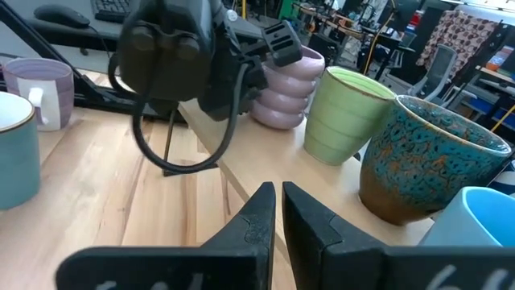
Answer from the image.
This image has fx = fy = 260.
1. If the gripper were to line up with the green mug seen at (352, 101), would it shift left or right?
1) right
2) left
1
2. Forward distance along the approach axis, fingertips to the green mug seen at (352, 101)?
1) 366 mm
2) 178 mm
3) 525 mm
4) 255 mm
2
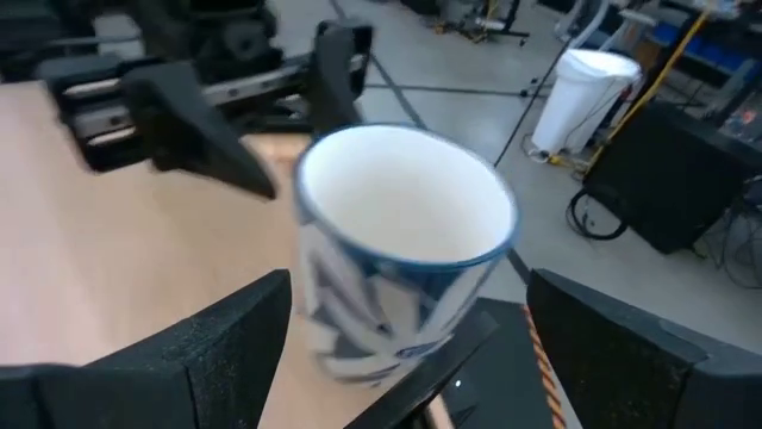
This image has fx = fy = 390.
3. Forward distance along the approach axis, fingertips to the blue-patterned white mug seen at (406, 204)?
1) 11 mm
2) 21 mm
3) 41 mm
3
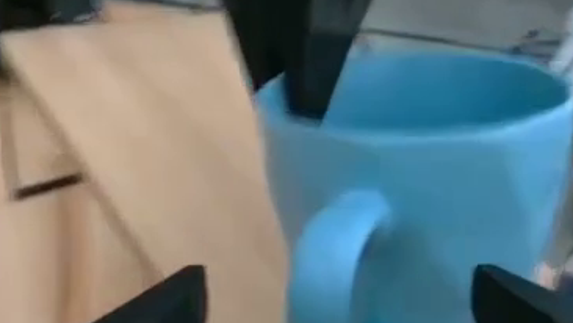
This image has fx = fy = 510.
4. Forward distance along the approach axis, fingertips to the mug seen at (418, 182)? A rough figure will do.
13 mm
